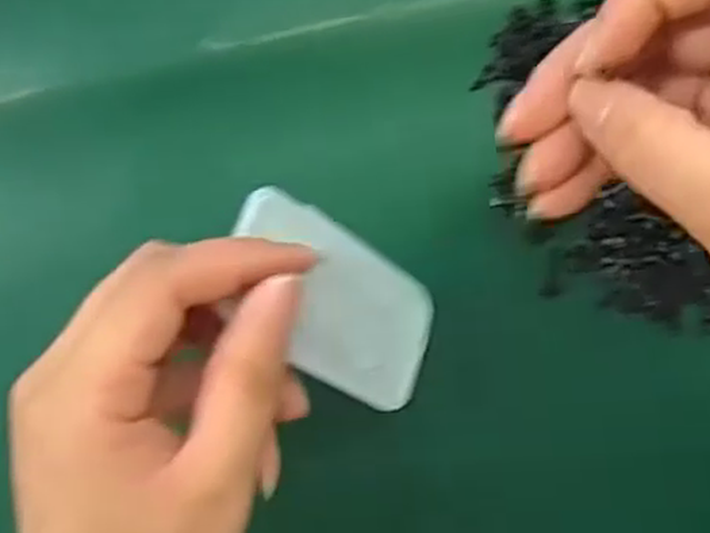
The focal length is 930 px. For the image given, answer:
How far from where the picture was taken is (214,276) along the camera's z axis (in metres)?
0.234

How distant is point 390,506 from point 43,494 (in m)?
0.153

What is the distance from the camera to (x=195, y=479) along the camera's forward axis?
0.737 feet

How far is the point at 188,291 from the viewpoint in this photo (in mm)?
228

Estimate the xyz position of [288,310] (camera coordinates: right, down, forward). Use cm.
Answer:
(-1.7, 1.1, 24.3)

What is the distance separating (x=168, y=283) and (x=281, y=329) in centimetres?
3.4

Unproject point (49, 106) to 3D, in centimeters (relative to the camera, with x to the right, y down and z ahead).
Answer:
(-11.3, -5.9, 33.7)

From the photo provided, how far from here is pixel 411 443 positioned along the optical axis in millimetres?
344

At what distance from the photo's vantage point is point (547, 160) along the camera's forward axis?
0.805 ft

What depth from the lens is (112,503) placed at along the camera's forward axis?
21.6cm

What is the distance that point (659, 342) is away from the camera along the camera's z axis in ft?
1.124

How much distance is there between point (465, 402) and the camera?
345 millimetres

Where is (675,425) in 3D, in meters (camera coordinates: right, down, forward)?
(0.115, 0.057, 0.343)

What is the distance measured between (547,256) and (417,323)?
0.076m

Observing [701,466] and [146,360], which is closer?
[146,360]

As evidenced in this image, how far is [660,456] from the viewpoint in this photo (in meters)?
0.343

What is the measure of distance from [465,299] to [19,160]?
0.172 metres

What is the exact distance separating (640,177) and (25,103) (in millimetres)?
226

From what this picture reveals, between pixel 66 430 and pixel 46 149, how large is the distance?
15.1 centimetres
